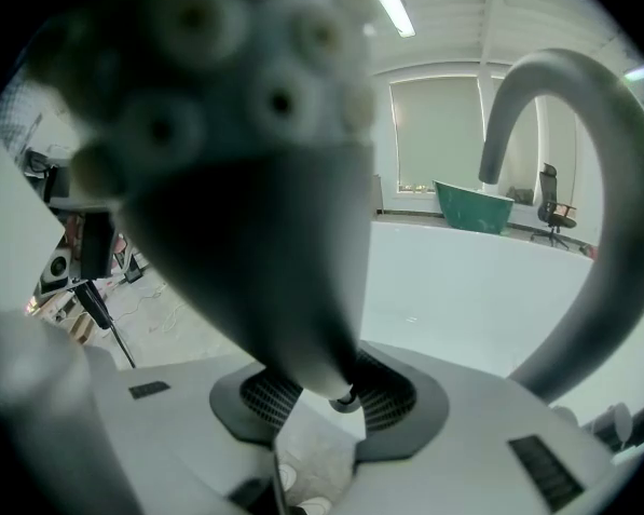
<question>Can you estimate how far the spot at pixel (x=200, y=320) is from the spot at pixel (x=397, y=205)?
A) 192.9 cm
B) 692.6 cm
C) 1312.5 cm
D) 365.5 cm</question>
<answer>D</answer>
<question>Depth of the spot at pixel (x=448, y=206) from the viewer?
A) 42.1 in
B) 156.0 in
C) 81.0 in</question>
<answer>C</answer>
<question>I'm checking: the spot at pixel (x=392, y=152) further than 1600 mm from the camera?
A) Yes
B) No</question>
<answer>A</answer>
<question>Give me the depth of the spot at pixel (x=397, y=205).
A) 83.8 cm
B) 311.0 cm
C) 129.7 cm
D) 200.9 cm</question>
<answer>B</answer>
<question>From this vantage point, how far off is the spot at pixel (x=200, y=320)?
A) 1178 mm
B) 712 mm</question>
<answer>A</answer>
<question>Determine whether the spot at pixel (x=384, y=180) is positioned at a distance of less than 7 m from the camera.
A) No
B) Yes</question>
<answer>B</answer>
